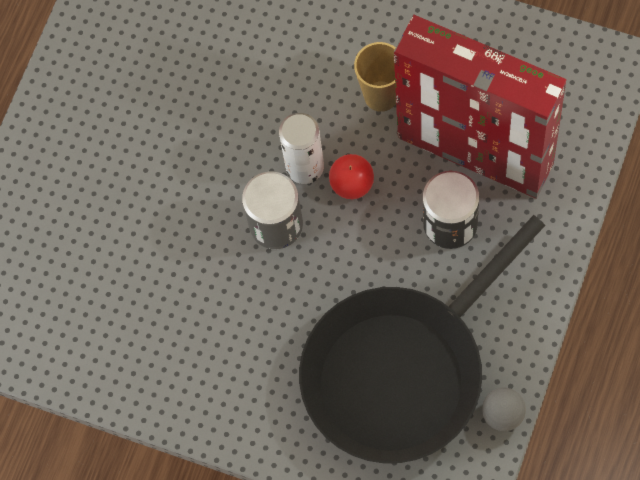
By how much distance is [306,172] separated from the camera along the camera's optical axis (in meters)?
2.706

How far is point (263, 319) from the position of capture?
8.821 feet

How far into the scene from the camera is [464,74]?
2481mm

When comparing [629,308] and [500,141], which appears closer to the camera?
[500,141]

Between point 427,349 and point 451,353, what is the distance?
0.106 ft

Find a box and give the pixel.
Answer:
(477, 106)

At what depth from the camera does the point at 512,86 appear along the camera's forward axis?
247.2 centimetres

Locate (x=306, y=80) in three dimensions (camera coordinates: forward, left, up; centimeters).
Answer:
(280.3, 1.9, 22.4)

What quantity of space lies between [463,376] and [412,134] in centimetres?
34.3

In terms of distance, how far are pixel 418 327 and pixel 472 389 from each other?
0.394ft

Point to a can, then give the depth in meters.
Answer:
[450, 209], 2.610 meters

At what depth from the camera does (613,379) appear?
3.458m

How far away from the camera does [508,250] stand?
263.4 cm

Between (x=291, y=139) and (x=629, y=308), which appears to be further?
(x=629, y=308)

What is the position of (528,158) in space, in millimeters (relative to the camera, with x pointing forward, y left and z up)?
(2606, -273, 107)

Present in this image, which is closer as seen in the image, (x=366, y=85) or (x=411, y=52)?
(x=411, y=52)

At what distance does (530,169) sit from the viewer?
2637 mm

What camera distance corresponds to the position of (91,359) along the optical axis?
268.3cm

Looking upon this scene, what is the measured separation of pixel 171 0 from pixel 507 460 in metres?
0.819
